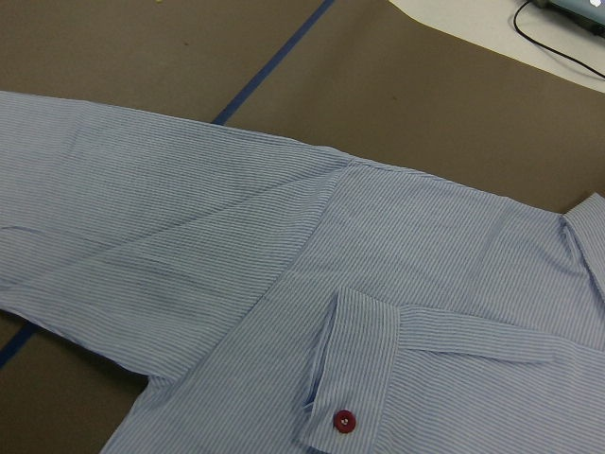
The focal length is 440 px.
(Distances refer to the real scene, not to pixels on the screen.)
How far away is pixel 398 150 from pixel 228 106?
15.5 centimetres

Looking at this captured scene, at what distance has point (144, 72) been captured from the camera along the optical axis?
405 mm

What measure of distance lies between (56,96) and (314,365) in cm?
31.9

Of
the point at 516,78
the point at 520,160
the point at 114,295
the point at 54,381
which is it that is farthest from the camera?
the point at 516,78

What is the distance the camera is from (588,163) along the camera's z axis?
381mm

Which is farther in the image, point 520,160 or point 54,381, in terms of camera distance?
point 520,160

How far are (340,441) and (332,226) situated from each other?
14.7 centimetres

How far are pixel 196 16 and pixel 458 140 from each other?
29.1 cm

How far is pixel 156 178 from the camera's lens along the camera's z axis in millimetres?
346

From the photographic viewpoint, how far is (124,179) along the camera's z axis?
1.129 feet

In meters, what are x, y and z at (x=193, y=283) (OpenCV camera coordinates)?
(-0.076, 0.040, 0.303)

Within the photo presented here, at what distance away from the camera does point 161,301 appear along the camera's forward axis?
0.296 m

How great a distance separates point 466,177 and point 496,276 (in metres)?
0.090

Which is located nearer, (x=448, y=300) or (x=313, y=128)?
(x=448, y=300)

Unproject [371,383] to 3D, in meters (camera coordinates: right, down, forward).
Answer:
(0.042, 0.100, 0.276)

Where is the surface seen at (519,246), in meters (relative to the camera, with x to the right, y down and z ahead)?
(0.165, 0.016, 0.334)

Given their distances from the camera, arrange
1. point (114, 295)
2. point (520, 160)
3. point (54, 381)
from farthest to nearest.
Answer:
1. point (520, 160)
2. point (114, 295)
3. point (54, 381)

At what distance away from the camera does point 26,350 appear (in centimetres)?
27.4

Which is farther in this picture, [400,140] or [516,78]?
[516,78]

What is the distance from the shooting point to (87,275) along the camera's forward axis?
301mm

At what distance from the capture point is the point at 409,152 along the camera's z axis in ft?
1.233

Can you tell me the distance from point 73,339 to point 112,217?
92mm

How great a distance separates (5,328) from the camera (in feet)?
0.927
